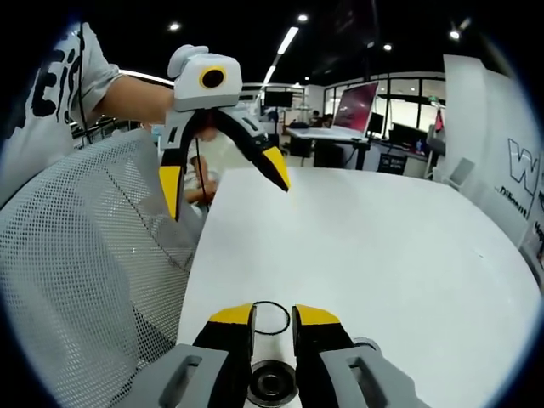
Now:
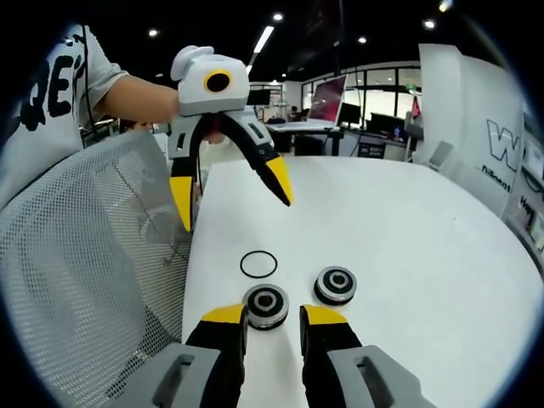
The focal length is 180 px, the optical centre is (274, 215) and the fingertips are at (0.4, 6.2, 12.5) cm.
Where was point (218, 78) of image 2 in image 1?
[213, 74]
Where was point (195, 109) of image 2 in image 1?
[189, 104]
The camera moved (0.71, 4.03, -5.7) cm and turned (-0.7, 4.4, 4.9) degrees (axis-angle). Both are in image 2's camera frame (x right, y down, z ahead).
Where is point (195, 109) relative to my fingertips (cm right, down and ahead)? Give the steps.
In image 1: (189, 104)
Lens distortion: significant, but it mostly cancels in the depth
Corrected for the turn = (189, 104) rotated by (0.7, -4.4, -4.9) degrees = (161, 105)
Parallax in x = 161 - 195 = -34 px
Pixels from centre = 161 - 274 = -113 px
Depth = (focal length * move right - pixels from centre * move ahead) / parallax = (180 * 0.71 - (-113) * (-5.7)) / (-34) = (127.8 - 644.1) / (-34) = -516.3 / (-34) = 15.2 cm
Right of the camera ~ -8.3 cm
Down from the camera ~ -11.2 cm
Offset = (right, down, depth) - fingertips = (-8.3, -11.2, 15.2) - (0.4, 6.2, 12.5) = (-8.7, -17.4, 2.7) cm
Between the fingers? no
